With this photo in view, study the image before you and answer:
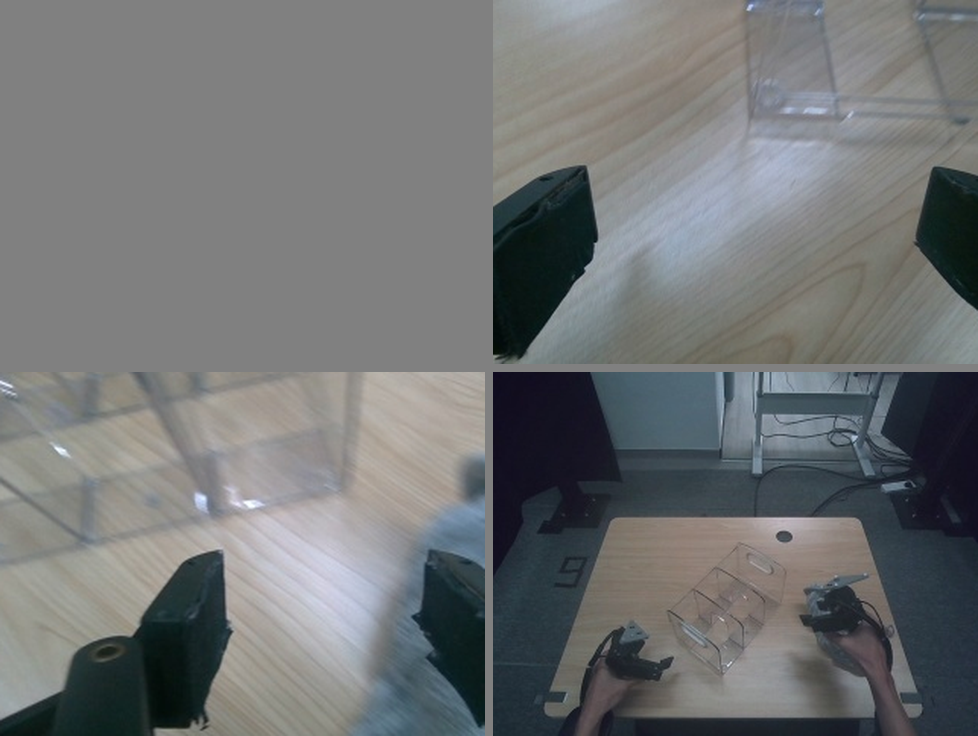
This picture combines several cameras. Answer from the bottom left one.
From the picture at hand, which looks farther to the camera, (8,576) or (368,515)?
(8,576)

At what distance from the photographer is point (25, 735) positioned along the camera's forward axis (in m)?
0.065

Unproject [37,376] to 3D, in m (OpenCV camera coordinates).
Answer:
(-0.155, -0.136, 0.313)

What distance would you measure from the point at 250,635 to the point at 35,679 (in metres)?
0.116

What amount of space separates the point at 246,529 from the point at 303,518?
0.109 feet

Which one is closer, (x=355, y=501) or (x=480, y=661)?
(x=480, y=661)

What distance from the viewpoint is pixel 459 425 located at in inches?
8.79

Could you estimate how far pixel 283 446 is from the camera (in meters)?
0.243

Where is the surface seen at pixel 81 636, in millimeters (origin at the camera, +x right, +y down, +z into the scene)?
(-86, 45, 220)

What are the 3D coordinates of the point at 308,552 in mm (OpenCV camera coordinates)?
(37, -1, 212)

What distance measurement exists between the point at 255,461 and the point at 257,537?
5.4 cm

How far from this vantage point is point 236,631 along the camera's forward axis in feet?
0.666

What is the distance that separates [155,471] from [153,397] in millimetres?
64

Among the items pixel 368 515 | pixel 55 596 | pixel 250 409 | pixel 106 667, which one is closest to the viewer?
pixel 106 667

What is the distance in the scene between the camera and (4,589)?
24.2 cm

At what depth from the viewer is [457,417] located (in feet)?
0.741

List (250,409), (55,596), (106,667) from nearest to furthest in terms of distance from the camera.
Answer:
(106,667) < (55,596) < (250,409)

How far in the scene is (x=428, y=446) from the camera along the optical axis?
222mm

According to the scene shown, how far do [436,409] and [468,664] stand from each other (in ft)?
0.692

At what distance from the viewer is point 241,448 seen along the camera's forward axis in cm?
24.9

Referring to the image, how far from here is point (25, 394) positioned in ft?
1.011

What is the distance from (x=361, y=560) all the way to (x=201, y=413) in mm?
150

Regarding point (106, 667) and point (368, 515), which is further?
point (368, 515)
